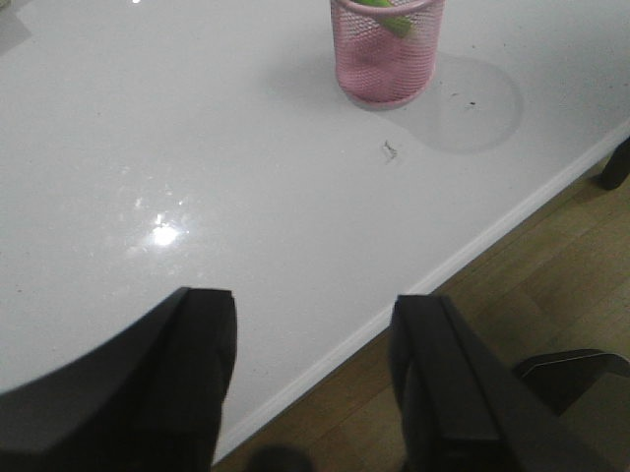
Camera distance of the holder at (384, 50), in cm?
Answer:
~33.7 cm.
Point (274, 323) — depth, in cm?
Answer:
~32.5 cm.
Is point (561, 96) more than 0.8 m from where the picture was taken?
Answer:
No.
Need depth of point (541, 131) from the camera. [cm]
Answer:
~36.0 cm.
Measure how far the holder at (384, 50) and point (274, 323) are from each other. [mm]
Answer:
~202 mm.
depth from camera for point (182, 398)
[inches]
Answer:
~3.1 in.
